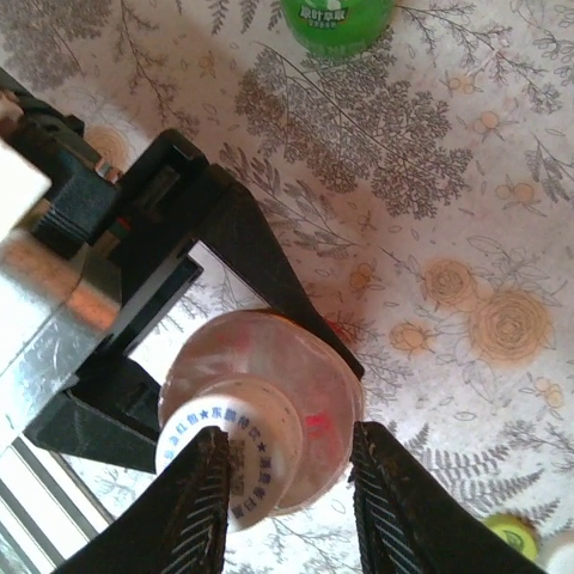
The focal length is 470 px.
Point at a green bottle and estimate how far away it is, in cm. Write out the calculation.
Pixel: (334, 29)
Edges: (291, 29), (384, 29)
Apparent size = 384 − 291 = 93 px
Physical size ≈ 5.4 cm
Depth = focal length × physical size / apparent size = 470 × 5.4 / 93 = 27.3 cm
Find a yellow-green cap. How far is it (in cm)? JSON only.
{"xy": [517, 532], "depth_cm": 25.2}
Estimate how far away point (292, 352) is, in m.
0.141
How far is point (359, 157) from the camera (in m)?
0.284
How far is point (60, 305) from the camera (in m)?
0.080
